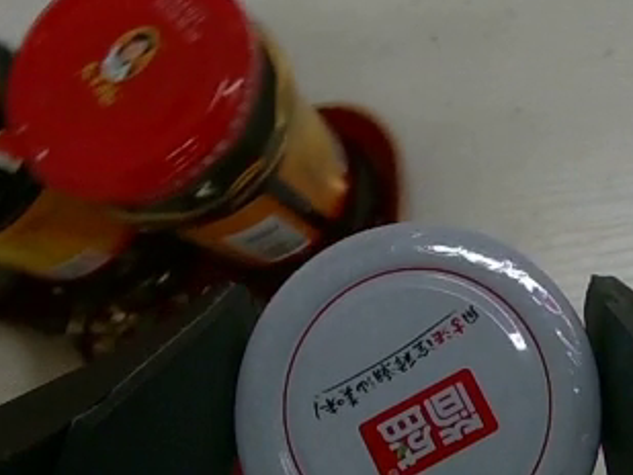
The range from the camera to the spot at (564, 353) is 12 cm.
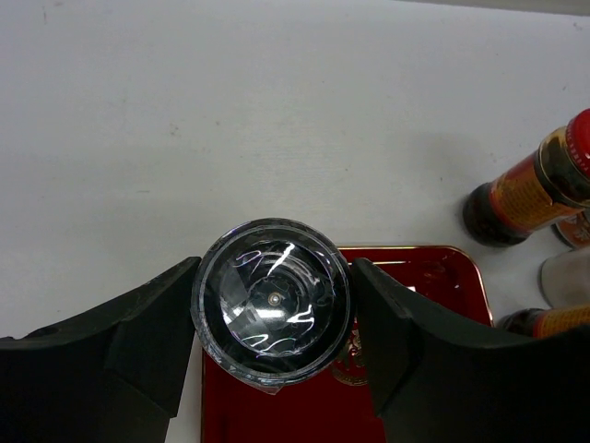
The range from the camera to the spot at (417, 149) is 38 cm.
